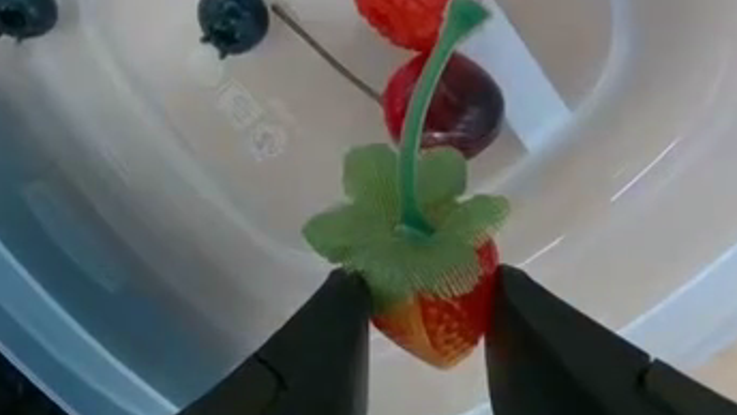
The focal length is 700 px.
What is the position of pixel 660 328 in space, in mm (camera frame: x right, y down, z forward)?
(55, 23, 133)

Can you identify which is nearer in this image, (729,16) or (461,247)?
(461,247)

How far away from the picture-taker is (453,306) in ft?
0.305

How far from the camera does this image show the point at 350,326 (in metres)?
0.081

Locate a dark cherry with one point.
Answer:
(448, 105)

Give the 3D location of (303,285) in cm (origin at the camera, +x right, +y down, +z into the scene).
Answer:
(-1.7, 2.0, 18.2)

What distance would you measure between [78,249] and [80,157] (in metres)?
0.025

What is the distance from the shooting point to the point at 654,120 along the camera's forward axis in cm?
16.0

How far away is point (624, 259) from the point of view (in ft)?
0.568

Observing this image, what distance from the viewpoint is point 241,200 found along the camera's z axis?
0.174 metres

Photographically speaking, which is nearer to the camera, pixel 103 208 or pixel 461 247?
pixel 461 247

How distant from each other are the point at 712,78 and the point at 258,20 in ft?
0.334

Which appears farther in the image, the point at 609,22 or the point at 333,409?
the point at 609,22

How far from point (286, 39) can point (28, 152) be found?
0.071 metres

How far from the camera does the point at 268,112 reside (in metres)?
0.166

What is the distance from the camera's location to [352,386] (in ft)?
0.232

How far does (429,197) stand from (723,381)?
0.121 meters

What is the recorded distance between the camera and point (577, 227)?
0.171 meters

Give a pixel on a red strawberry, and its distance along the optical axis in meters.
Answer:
[433, 315], 0.095 meters
